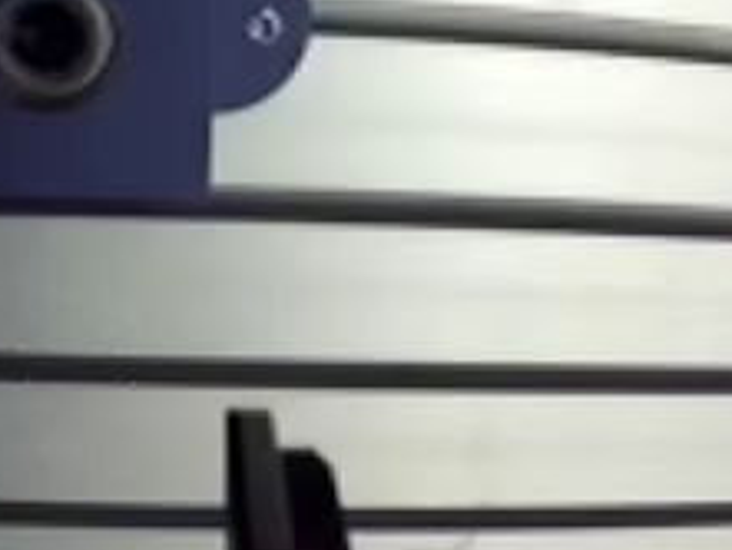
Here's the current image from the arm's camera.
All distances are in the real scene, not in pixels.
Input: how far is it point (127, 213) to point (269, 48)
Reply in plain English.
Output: 2.4 in
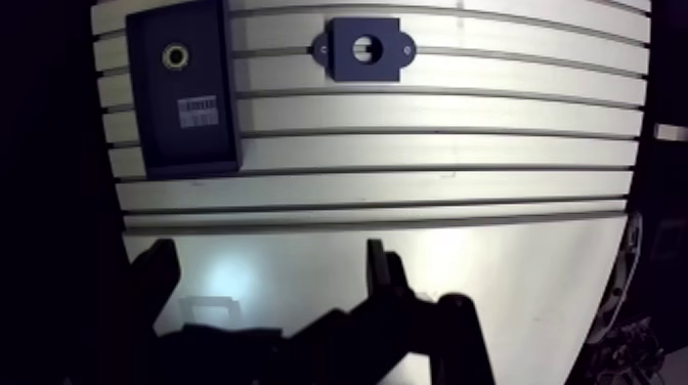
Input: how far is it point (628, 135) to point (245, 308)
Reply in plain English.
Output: 25.7 in
